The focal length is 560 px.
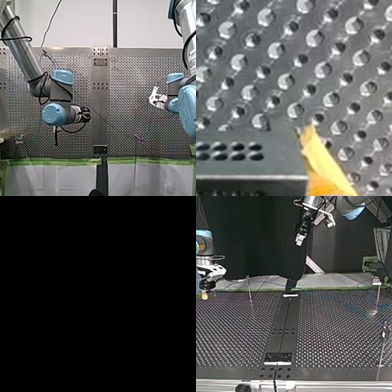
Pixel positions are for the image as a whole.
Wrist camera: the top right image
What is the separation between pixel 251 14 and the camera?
0.28 meters

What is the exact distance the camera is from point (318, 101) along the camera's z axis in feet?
1.03

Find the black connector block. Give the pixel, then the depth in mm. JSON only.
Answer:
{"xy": [204, 168], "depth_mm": 110}

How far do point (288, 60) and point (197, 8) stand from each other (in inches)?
2.23

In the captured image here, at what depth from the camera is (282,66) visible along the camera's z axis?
29.6cm

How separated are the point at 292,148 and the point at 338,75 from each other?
0.19 m

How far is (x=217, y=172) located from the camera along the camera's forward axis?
0.11m

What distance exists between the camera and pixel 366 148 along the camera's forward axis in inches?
13.32

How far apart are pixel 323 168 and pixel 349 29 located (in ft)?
0.59

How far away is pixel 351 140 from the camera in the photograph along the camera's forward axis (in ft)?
1.09

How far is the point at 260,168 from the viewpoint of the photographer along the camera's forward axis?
0.11 m

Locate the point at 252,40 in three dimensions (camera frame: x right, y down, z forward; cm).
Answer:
(-2.1, -2.9, 28.7)

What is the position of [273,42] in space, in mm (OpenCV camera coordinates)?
(-10, -28, 287)

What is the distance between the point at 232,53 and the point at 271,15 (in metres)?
0.03

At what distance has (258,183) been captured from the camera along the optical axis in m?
0.11

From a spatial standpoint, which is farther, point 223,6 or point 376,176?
point 376,176

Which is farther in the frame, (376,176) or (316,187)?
(376,176)
